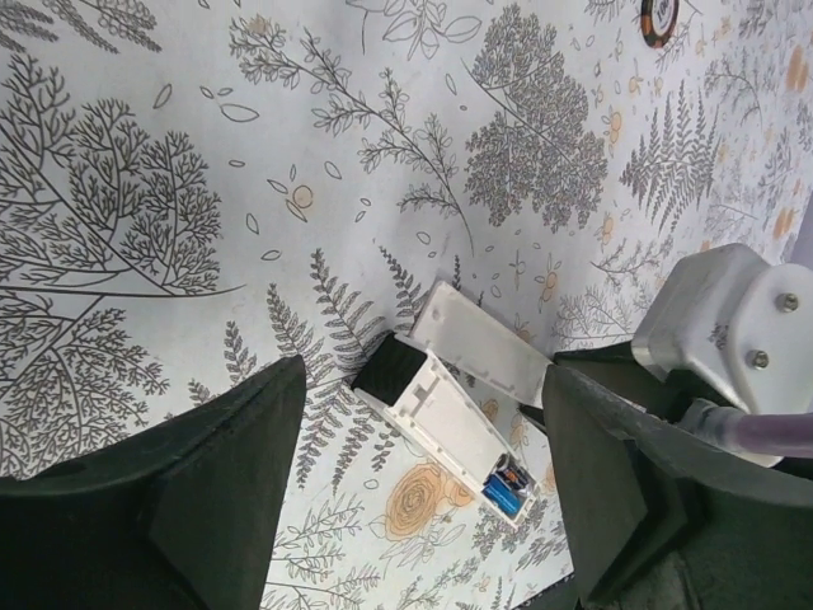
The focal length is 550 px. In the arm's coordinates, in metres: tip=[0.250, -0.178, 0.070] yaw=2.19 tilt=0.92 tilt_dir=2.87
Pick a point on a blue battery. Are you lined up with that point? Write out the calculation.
Blue battery: pixel (502, 496)
Going straight down, the gripper lands at: (302, 321)
Error right in the picture ≈ 0.094 m
Error up in the picture ≈ -0.116 m
Picture right, in the arm's axes = (cos(yaw), sin(yaw)) = (cos(2.19), sin(2.19)) = (-0.580, 0.814)
Picture up, in the arm's axes = (-sin(yaw), cos(yaw)) = (-0.814, -0.580)
Move = error right × picture right + error up × picture up = 0.094 × (-0.580, 0.814) + (-0.116) × (-0.814, -0.580) = (0.040, 0.144) m
Goal = tip + move = (0.250, -0.178) + (0.040, 0.144) = (0.290, -0.034) m
Length of the move = √(0.040² + 0.144²) = 0.149 m
Lined up (within 0.02 m)? 0.149 ≥ 0.02, so no
